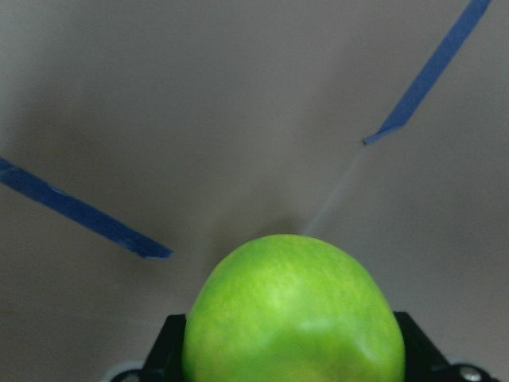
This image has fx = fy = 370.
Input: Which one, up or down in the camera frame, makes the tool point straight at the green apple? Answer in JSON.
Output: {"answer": "up"}
